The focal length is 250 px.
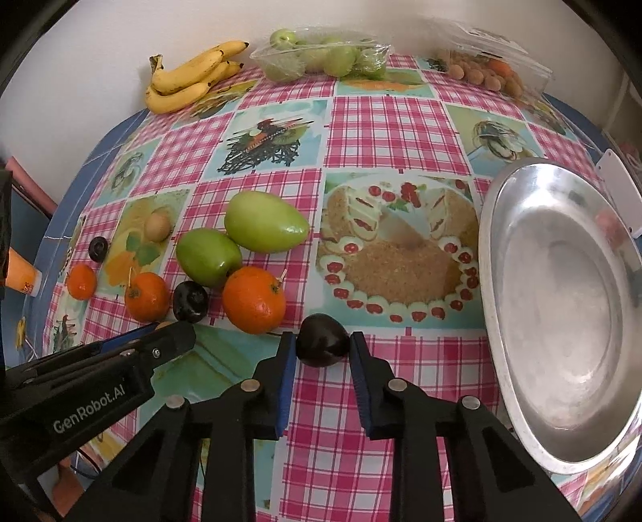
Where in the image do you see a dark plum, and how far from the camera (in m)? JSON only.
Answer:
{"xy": [321, 341], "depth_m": 0.115}

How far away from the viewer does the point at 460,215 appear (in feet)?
0.491

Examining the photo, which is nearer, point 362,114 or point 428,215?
point 428,215

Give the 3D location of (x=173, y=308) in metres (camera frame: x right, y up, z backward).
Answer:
(-0.095, -0.021, -0.139)

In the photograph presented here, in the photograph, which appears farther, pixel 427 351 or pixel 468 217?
pixel 468 217

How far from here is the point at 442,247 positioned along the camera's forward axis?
0.472 feet

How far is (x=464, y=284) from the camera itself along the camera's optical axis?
0.132m

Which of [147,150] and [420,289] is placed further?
[147,150]

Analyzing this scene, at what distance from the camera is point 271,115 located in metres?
0.228

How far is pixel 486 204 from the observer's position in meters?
0.114

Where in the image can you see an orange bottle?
(20, 273)

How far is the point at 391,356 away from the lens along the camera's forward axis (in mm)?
125

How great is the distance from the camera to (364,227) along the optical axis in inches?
6.21

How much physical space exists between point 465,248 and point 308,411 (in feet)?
0.456

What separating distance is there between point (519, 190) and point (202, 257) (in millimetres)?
222

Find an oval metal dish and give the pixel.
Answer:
(562, 313)

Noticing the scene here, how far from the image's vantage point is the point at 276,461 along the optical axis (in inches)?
4.29

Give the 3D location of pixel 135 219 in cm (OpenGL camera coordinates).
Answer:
(-20.0, 6.2, -20.8)

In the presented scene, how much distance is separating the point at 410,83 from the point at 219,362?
13.96 inches

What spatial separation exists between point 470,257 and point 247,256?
0.150 m
